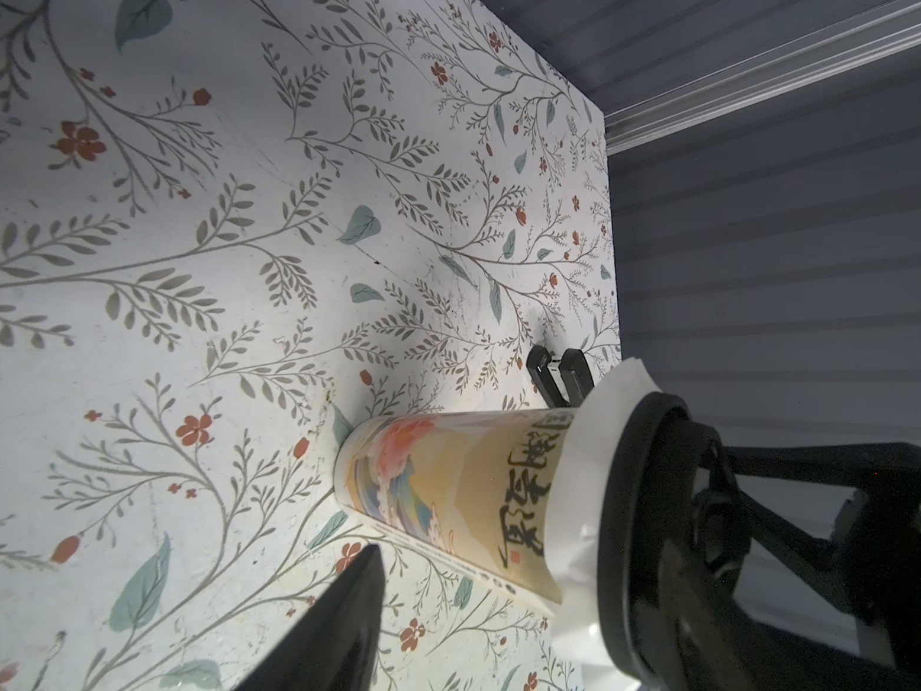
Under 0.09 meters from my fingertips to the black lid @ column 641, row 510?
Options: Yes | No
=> Yes
